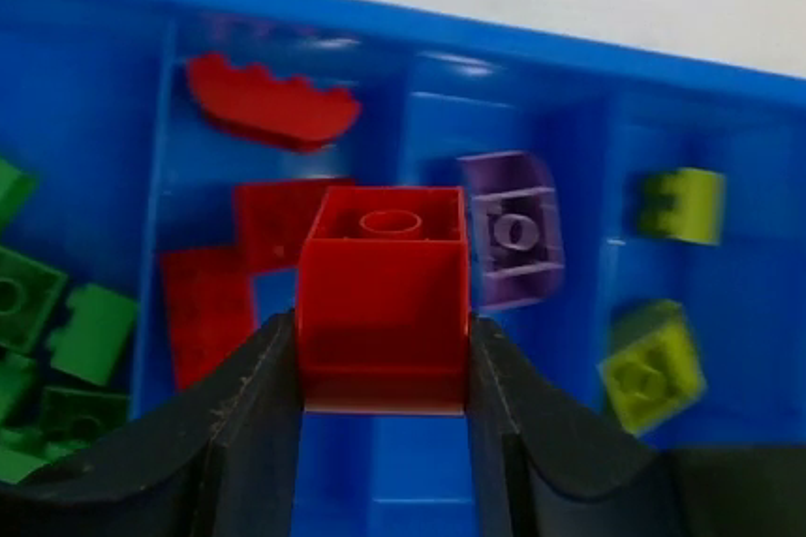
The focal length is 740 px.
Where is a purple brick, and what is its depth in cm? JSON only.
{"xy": [513, 201], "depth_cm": 29.3}
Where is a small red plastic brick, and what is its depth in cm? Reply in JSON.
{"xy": [384, 267], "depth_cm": 13.8}
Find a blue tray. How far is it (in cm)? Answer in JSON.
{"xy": [38, 51], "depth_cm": 28.1}
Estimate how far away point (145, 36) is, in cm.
26.4
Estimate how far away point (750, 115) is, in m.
0.300
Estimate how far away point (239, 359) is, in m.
0.117
